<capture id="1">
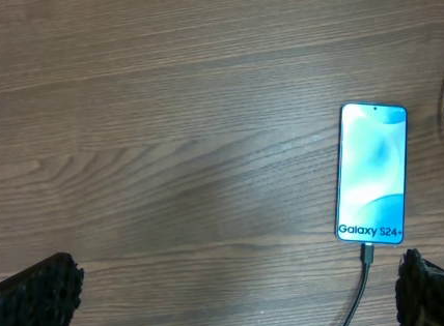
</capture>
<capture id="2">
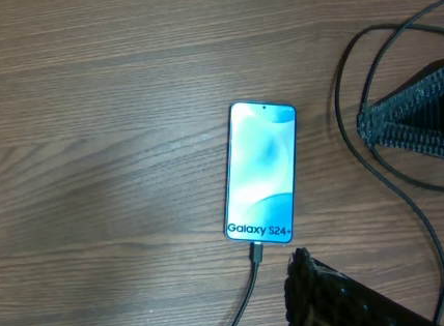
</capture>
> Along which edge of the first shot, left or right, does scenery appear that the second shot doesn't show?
left
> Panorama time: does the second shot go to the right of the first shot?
yes
